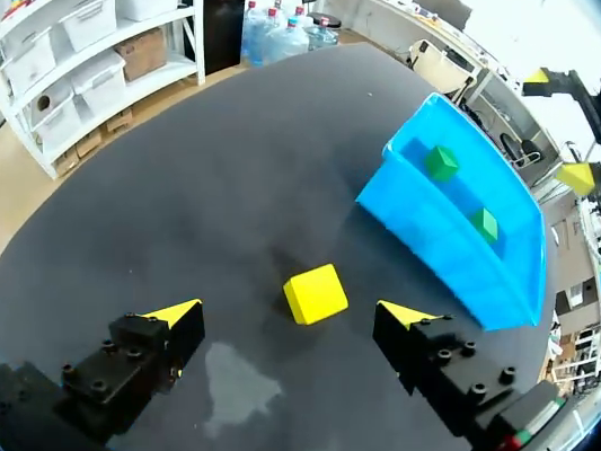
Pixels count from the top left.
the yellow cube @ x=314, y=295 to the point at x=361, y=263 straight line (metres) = 0.066
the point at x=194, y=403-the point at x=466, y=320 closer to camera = point at x=194, y=403
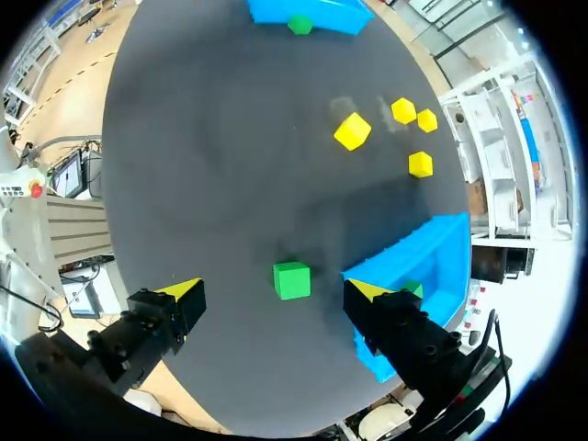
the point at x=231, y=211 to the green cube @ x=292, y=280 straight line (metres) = 0.090
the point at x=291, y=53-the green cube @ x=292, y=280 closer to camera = green cube @ x=292, y=280
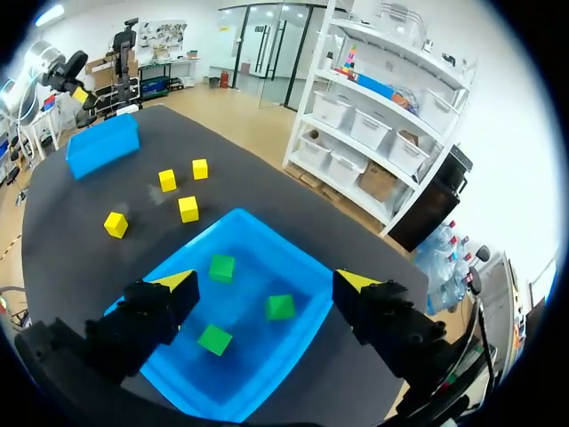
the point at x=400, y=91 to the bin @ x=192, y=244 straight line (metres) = 1.527
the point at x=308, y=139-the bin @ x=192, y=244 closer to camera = bin @ x=192, y=244
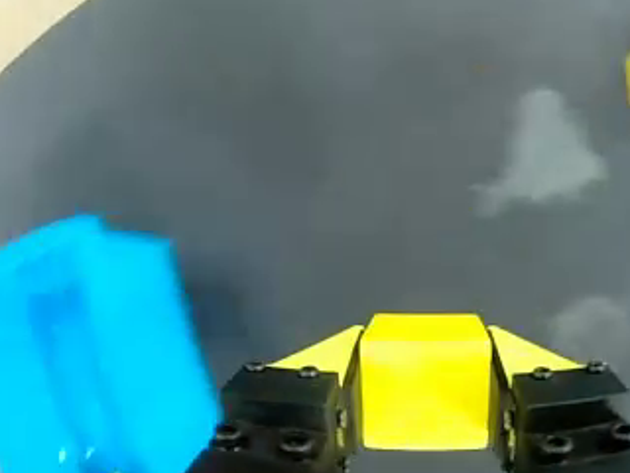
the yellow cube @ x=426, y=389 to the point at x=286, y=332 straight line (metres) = 0.114
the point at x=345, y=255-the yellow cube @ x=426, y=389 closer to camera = yellow cube @ x=426, y=389
